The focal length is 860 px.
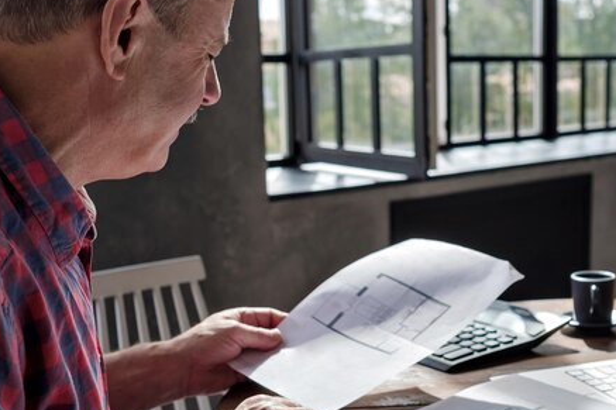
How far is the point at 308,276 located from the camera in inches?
110

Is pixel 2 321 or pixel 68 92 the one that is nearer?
pixel 2 321

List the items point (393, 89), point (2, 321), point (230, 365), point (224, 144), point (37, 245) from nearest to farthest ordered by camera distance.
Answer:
point (2, 321), point (37, 245), point (230, 365), point (224, 144), point (393, 89)

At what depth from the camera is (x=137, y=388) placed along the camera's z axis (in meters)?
1.23

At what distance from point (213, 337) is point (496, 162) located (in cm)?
250

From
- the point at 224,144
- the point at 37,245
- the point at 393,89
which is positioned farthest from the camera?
the point at 393,89

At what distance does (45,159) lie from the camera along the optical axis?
31.4 inches

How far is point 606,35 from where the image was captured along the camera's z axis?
5098 millimetres

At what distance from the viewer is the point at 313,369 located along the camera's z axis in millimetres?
1148

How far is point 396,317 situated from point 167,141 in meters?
0.43

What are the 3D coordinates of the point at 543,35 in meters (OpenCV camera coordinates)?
(1.25, -0.90, 4.60)

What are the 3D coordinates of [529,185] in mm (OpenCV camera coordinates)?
(926, -82, 3583)

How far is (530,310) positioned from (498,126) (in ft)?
10.1

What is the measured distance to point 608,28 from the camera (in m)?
5.09

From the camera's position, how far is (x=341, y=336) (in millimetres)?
1209

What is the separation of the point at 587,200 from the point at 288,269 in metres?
1.74

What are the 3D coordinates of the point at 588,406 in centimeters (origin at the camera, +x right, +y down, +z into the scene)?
(34, 24, 103)

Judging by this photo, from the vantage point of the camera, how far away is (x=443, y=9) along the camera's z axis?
3.94 m

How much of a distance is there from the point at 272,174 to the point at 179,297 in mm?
1440

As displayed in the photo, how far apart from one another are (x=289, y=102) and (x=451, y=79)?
1.02 m

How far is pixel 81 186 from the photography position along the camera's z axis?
0.94 meters

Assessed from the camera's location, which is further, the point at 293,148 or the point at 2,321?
the point at 293,148

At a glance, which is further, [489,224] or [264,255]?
[489,224]
